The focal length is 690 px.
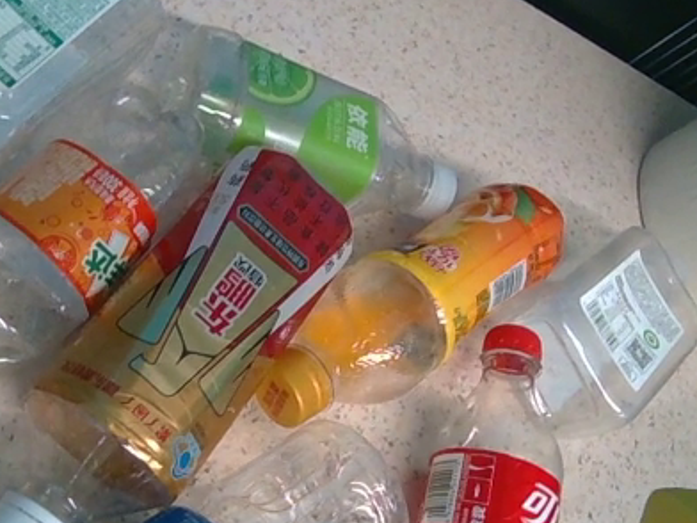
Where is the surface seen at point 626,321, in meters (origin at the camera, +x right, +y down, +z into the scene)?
(0.161, 0.035, 0.419)

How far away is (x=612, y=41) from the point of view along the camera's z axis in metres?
0.668

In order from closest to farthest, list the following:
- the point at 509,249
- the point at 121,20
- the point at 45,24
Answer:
the point at 45,24, the point at 121,20, the point at 509,249

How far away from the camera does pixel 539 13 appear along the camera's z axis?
606 millimetres

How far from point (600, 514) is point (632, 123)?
35.6 cm

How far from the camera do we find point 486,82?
519 millimetres

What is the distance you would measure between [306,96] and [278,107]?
0.061 feet

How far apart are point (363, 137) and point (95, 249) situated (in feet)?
0.479

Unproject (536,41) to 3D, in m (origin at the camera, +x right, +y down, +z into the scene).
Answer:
(0.153, -0.180, 0.585)

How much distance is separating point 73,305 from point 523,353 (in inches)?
9.10

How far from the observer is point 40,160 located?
246 millimetres

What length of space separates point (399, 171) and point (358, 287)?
6.7cm

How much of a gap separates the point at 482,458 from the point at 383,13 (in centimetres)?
30.6

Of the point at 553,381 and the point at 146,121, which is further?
the point at 553,381

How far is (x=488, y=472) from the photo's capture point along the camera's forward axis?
12.20 inches

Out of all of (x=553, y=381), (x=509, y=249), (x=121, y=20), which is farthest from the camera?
(x=553, y=381)

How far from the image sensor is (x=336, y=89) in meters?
0.335

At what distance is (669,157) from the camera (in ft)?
1.925

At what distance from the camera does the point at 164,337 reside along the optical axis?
0.228m

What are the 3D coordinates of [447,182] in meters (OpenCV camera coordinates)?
(0.052, -0.043, 0.380)

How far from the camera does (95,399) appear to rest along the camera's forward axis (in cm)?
21.1

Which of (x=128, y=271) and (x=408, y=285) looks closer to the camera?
(x=128, y=271)

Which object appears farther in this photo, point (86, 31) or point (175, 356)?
point (86, 31)
